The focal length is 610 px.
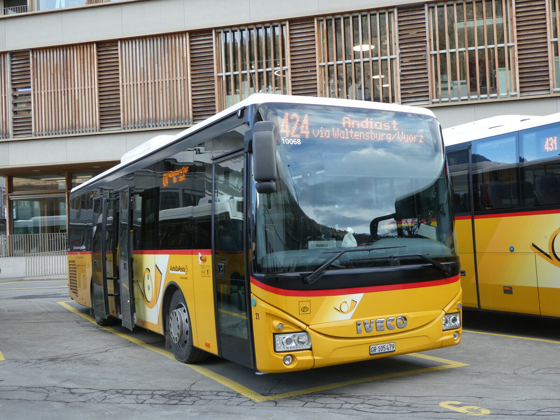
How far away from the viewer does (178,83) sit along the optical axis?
2302cm

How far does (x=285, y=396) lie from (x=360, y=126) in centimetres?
289

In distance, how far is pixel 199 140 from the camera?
752 cm

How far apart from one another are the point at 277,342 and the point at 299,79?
17192 millimetres

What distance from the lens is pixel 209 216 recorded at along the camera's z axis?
7.03 meters

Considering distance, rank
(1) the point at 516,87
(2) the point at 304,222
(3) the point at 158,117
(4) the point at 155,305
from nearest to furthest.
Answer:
(2) the point at 304,222 → (4) the point at 155,305 → (1) the point at 516,87 → (3) the point at 158,117

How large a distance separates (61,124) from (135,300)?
16445 millimetres

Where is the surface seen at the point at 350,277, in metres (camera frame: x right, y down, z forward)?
(0.69, 0.66, 5.95)

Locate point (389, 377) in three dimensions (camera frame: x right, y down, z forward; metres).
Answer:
(1.23, 1.88, 6.84)

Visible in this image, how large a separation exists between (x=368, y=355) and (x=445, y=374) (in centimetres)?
137

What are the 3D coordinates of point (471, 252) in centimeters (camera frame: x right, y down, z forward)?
(304, 67, 967)

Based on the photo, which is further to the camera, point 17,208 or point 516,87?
point 17,208

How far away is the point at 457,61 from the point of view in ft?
66.6

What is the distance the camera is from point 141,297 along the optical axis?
372 inches

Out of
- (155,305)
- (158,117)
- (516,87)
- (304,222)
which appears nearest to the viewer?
(304,222)

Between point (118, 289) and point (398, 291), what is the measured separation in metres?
5.80

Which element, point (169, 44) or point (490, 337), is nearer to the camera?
point (490, 337)

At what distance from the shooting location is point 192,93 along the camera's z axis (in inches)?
902

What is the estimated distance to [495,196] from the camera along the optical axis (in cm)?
928

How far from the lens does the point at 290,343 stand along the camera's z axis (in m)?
5.76

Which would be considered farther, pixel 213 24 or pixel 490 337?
pixel 213 24

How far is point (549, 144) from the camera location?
8406 mm

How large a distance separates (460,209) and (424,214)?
3693mm
